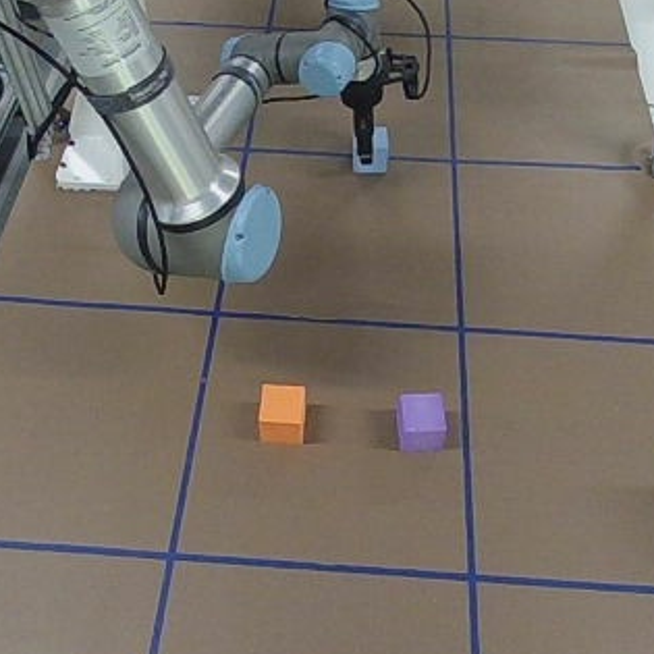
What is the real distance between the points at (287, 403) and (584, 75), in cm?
104.0
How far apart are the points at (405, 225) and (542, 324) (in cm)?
30.2
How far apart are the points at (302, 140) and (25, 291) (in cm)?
59.4
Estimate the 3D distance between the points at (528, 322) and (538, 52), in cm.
73.7
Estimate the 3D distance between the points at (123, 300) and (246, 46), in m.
0.446
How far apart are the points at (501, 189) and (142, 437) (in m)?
0.787
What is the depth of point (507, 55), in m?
1.655
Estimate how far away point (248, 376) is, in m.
1.179
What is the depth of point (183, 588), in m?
0.997
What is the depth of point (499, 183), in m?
1.426
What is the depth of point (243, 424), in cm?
113.0
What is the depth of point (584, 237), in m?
1.349
